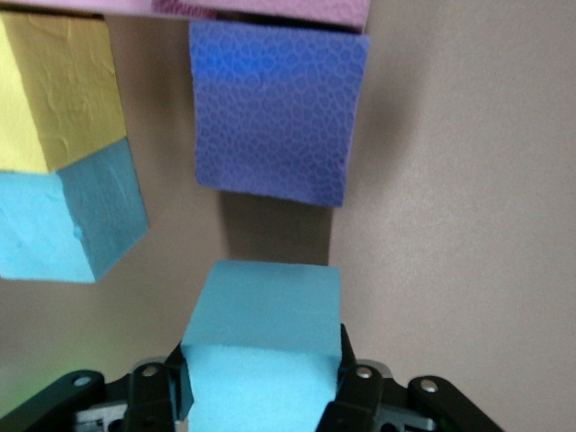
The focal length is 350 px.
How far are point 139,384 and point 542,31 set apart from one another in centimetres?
19.9

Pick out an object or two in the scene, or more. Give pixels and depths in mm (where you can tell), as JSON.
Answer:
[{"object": "yellow block", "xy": [55, 89], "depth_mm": 146}, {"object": "light blue cube", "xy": [263, 346], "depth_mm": 127}, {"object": "purple block", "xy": [280, 109], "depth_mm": 119}, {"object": "pink block", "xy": [270, 8]}]

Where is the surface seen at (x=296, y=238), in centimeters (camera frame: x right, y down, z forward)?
(0.3, 1.1, 20.9)

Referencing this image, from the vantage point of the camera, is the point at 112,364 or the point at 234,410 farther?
the point at 112,364

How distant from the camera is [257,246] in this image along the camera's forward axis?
8.53 inches

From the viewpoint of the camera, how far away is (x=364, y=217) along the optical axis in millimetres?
193

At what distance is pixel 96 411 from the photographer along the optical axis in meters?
0.10

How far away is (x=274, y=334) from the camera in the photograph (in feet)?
0.43

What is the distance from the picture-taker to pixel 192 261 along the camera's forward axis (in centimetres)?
23.3

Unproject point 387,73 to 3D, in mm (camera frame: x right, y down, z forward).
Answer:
(44, -67, 159)

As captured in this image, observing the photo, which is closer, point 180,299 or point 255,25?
point 255,25

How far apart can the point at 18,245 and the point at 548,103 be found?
0.26m

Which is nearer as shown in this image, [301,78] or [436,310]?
[301,78]

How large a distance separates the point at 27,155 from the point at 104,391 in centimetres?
10.2

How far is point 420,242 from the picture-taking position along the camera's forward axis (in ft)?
0.64

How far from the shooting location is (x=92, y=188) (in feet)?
0.57

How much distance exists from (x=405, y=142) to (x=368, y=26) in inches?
2.18

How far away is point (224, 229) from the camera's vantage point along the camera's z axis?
216mm
